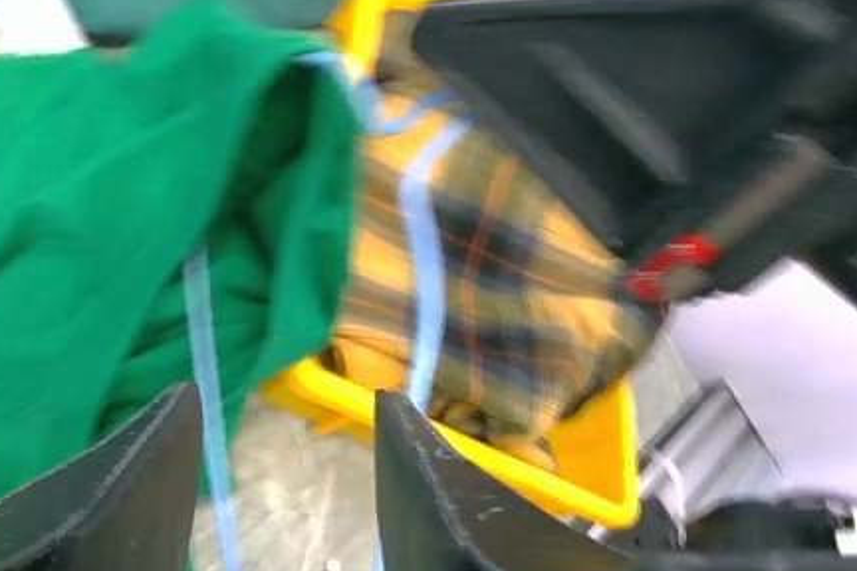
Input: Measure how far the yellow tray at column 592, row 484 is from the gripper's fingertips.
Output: ~38.0 centimetres
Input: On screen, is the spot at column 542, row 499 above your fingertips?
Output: no
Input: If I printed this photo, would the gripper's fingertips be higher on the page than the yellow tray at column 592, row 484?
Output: yes
